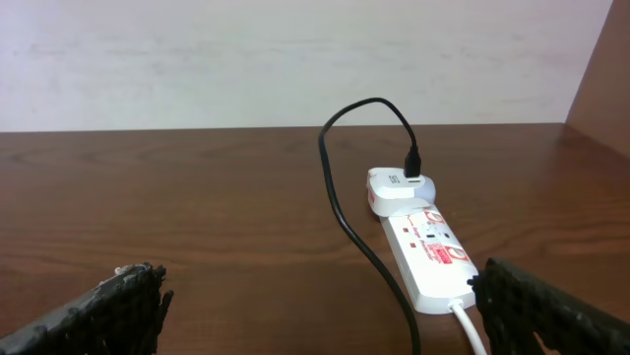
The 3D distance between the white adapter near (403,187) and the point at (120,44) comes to 51.3 centimeters.
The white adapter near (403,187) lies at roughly 34.2 centimeters from the camera.
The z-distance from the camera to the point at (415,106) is 61.8 centimeters.
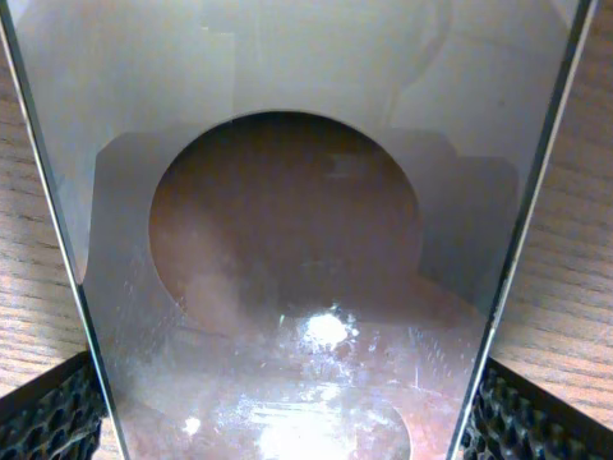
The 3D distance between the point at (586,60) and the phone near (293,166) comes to 4.9 centimeters.
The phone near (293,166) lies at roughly 6.7 centimeters from the camera.
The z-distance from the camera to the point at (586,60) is 6.7 centimeters.
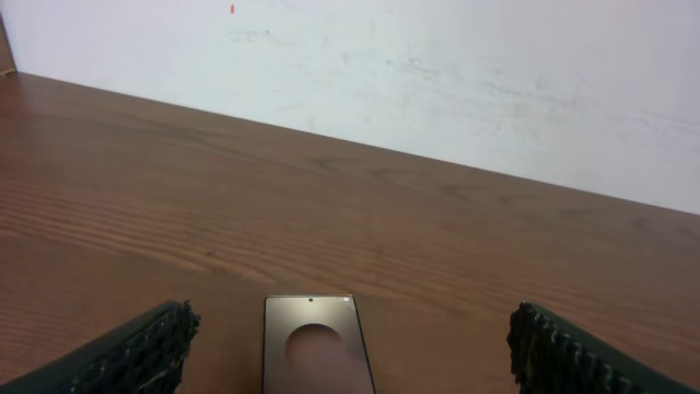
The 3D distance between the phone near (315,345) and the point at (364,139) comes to 40.8 centimeters.
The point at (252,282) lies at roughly 31.3 centimeters from the camera.
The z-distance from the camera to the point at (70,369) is 6.0 centimeters.
